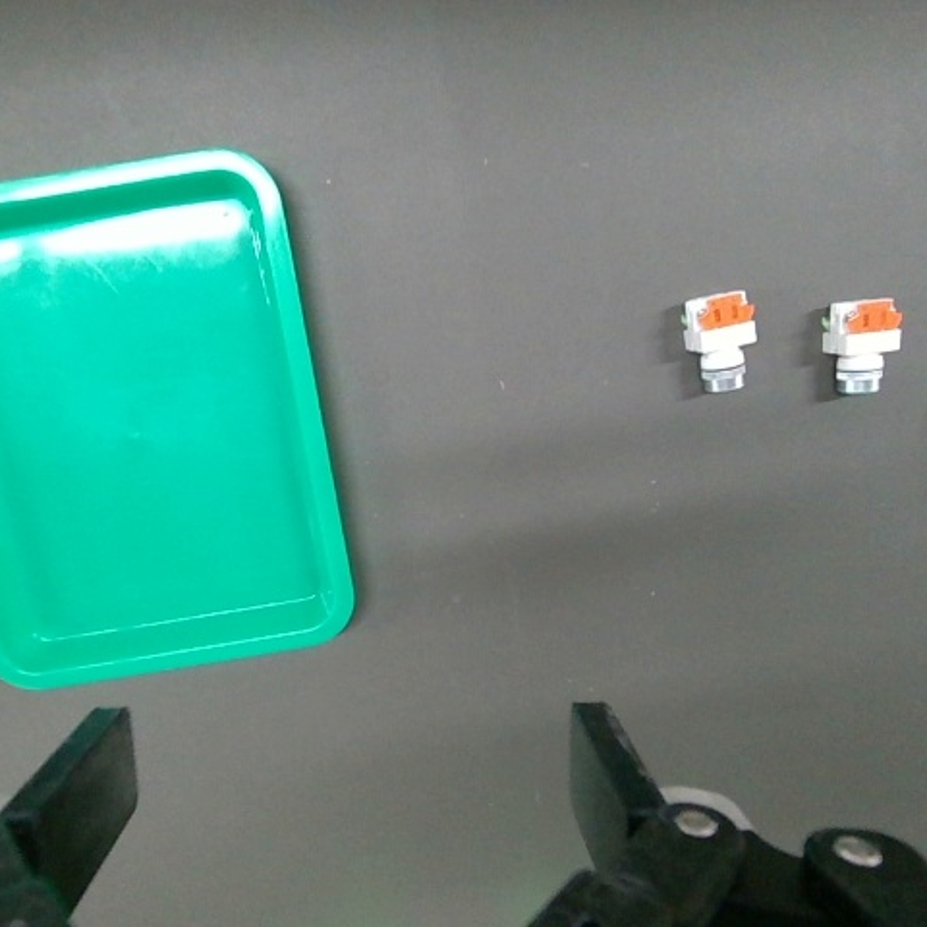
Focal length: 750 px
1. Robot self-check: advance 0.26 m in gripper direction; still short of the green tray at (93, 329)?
yep
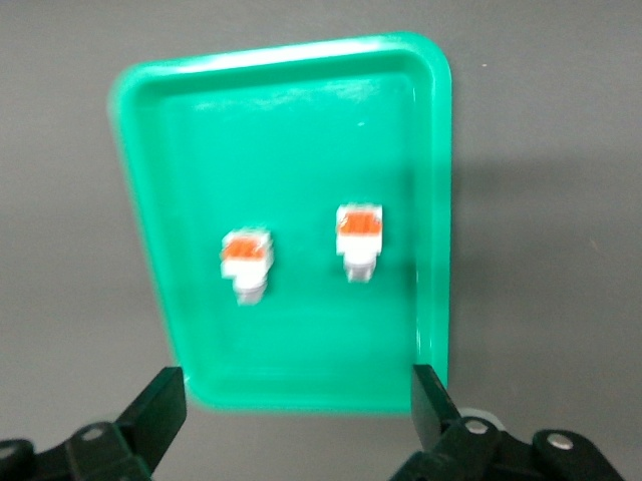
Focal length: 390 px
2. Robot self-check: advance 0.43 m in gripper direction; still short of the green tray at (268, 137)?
nope
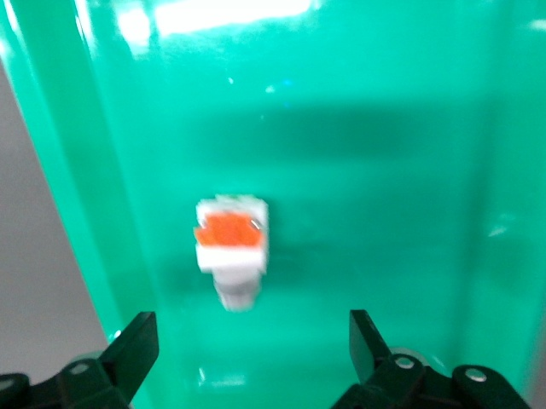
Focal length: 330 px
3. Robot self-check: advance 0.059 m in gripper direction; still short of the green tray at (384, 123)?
nope
